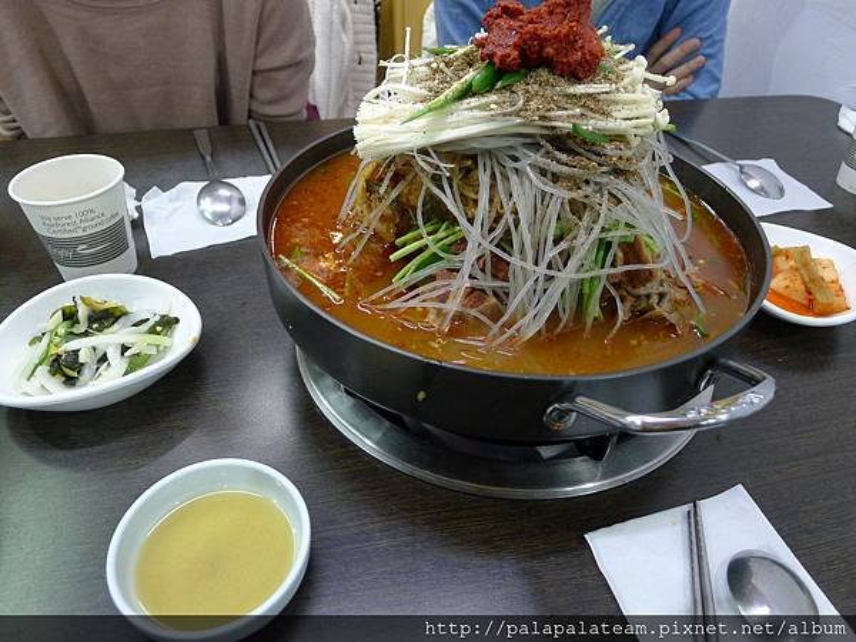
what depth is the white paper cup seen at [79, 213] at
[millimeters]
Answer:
534 millimeters
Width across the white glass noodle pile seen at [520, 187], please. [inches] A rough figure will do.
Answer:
7 inches
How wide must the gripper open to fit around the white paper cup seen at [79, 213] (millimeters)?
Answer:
71 millimeters
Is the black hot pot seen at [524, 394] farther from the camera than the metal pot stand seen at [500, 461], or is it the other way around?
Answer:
the metal pot stand
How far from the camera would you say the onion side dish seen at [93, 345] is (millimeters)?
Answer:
484 millimeters
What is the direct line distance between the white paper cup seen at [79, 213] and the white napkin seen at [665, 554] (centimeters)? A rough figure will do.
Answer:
42 centimeters
